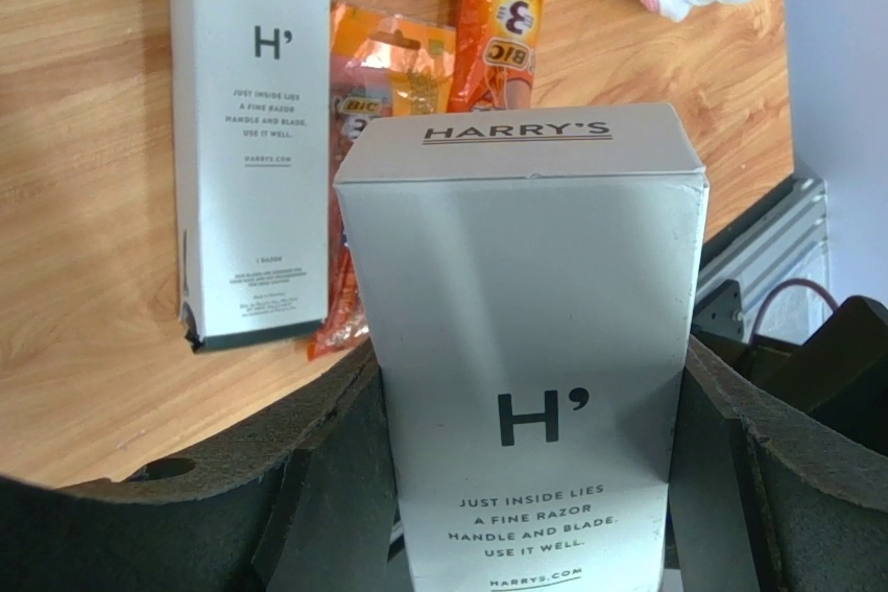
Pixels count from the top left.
In this image, how far are the gripper's fingertips from the box seen at (524, 214)?
0.057 m.

